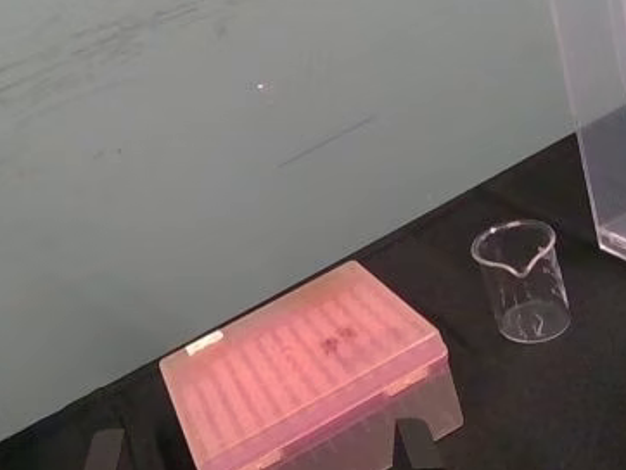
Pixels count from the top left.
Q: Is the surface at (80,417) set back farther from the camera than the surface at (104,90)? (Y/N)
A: N
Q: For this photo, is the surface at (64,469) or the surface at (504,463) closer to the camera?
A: the surface at (504,463)
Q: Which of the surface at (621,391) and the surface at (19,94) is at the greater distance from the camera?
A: the surface at (19,94)
